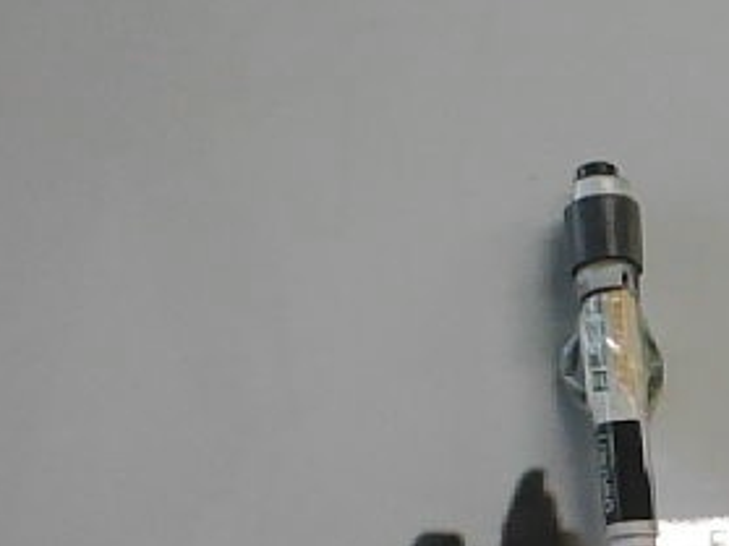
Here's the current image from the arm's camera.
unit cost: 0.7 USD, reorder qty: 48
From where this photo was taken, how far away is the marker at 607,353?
about 14.1 inches
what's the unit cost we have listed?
The listed unit cost is 0.7 USD.
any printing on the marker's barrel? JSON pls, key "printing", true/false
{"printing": true}
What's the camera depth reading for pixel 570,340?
about 14.8 inches
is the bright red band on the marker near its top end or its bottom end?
The band near the top end is dark grey or black, not bright red.
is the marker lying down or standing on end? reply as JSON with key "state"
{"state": "lying down"}
